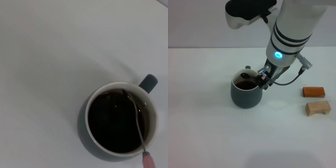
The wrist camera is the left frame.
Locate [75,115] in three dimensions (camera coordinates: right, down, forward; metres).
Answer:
(-0.012, 0.045, 0.303)

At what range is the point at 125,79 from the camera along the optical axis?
32.4 centimetres

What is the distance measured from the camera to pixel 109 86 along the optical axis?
0.890 feet

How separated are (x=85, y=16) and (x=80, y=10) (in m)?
0.014

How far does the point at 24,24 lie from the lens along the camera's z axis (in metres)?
0.344

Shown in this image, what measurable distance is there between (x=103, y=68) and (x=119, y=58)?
32 mm

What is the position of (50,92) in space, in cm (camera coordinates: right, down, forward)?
(-4.9, 1.2, 31.2)

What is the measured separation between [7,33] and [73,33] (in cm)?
10.0

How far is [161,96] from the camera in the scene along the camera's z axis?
0.319 m

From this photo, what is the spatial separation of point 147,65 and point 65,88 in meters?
0.134

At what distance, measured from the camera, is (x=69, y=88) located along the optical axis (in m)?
0.315

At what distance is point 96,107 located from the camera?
288 millimetres

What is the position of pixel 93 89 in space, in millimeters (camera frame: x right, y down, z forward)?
(15, 9, 316)

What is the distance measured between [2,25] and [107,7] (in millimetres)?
173

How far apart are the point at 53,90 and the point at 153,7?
22.6cm

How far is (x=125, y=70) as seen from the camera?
1.078ft

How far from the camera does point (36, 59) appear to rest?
32.6cm

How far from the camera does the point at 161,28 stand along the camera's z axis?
355 millimetres
